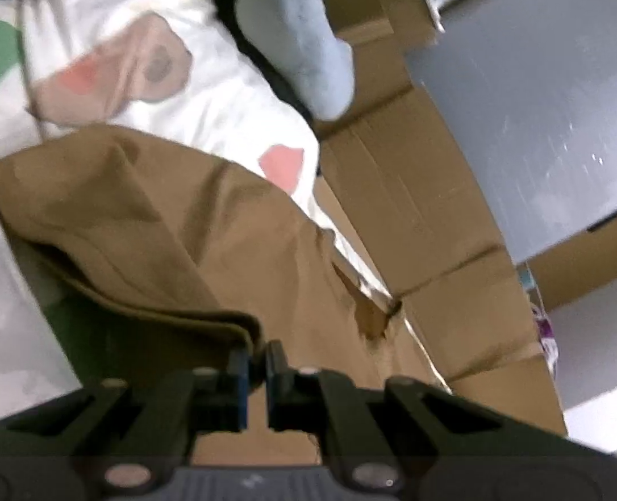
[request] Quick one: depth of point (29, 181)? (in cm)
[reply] Roughly 17.8 cm from the viewpoint.
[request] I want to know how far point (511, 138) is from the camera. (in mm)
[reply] Its depth is about 598 mm.
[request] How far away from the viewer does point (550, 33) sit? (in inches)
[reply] The camera is 20.3 in from point (550, 33).
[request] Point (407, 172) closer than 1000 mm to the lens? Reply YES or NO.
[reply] YES
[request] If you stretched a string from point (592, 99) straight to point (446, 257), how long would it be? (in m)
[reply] It comes to 0.370 m.
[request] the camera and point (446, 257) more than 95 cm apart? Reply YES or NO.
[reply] NO
